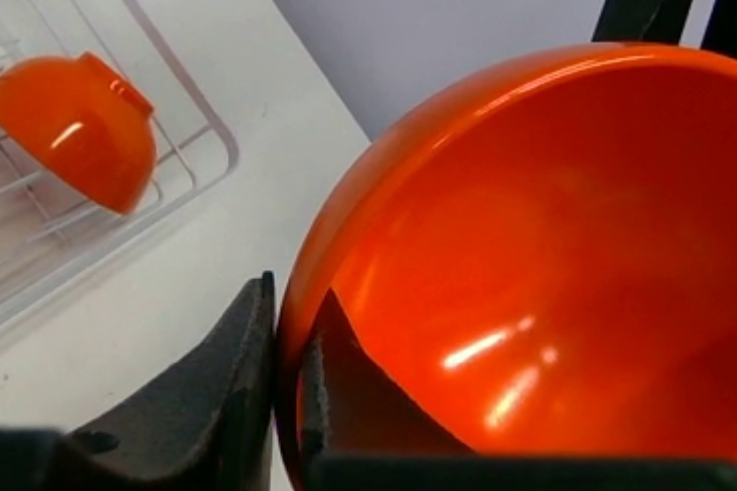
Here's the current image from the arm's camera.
| lateral correction for the orange bowl near (589, 253) | right |
| TCP approach distance the orange bowl near (589, 253) | 1 inch |
